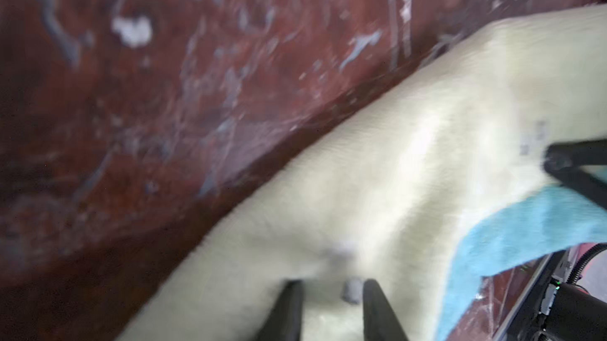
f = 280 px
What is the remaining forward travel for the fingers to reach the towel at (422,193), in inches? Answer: Around 1.0 inches forward.
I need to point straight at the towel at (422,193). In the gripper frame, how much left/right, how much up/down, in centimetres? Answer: To line the gripper up with the towel at (422,193) in its own frame, it should move 3.6 centimetres to the right and 2.1 centimetres up.
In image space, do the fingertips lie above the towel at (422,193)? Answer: No.
